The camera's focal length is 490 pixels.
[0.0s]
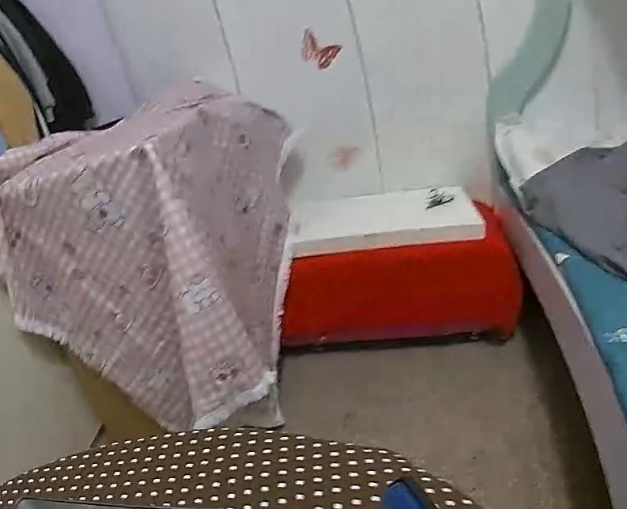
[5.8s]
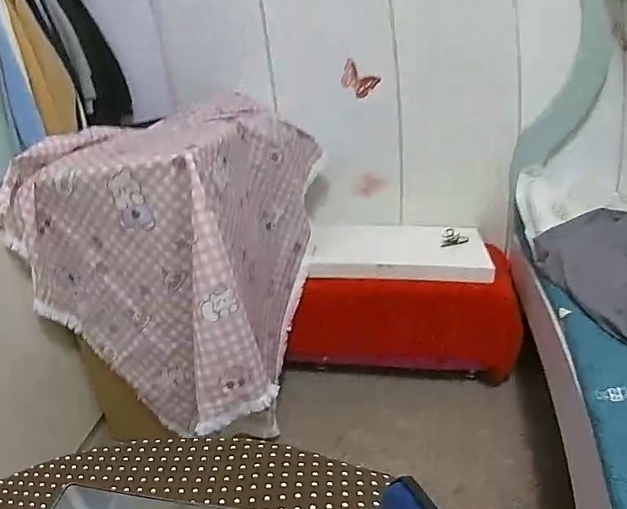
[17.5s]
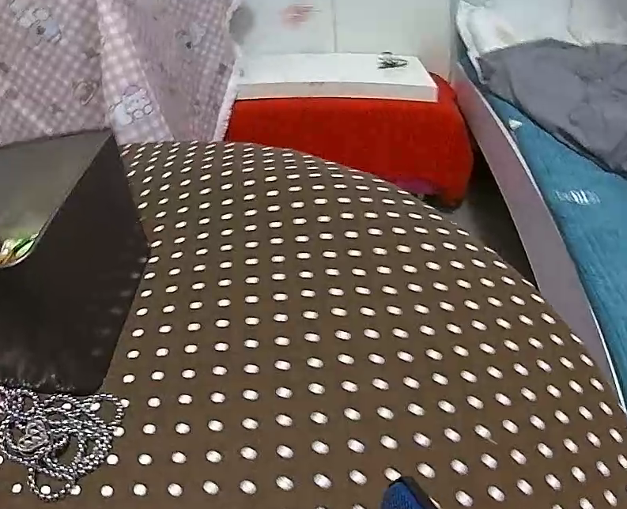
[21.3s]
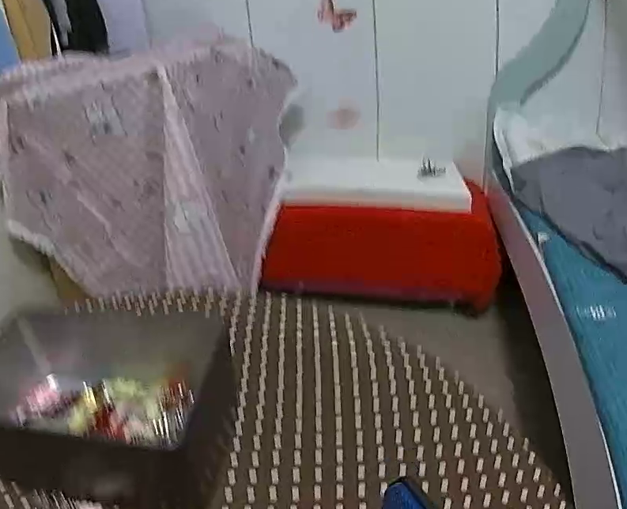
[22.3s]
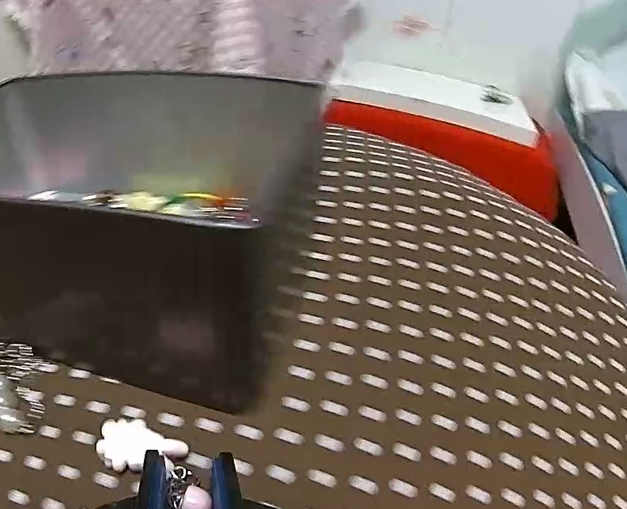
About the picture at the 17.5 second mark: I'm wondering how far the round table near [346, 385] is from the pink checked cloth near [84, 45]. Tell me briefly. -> I get 0.87m.
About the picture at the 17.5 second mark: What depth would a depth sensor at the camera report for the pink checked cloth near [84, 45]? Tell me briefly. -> I'd estimate 0.79m.
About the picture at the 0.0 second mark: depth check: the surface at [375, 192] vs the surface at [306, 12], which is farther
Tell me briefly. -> I think the surface at [375, 192].
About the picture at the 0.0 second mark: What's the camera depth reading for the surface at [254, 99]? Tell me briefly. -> Somewhere near 1.51m.
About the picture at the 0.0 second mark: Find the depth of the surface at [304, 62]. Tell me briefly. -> Roughly 1.45m.
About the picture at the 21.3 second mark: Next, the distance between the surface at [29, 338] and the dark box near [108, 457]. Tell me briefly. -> Approximately 0.13m.
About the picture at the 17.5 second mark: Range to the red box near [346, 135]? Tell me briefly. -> 1.33m.
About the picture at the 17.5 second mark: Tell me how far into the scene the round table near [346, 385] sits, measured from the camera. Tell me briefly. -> Looks like 0.18m.
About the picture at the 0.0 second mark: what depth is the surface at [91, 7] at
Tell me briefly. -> Close to 1.31m.
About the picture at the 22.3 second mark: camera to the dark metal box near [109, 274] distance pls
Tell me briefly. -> 0.11m from the camera.
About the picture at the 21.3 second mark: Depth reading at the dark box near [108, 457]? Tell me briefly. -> I'd say 0.19m.
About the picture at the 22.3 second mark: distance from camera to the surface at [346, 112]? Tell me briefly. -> About 1.27m.
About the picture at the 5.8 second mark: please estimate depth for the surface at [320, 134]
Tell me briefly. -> 1.59m.
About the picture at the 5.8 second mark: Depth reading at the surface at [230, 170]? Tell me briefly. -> 1.05m or so.
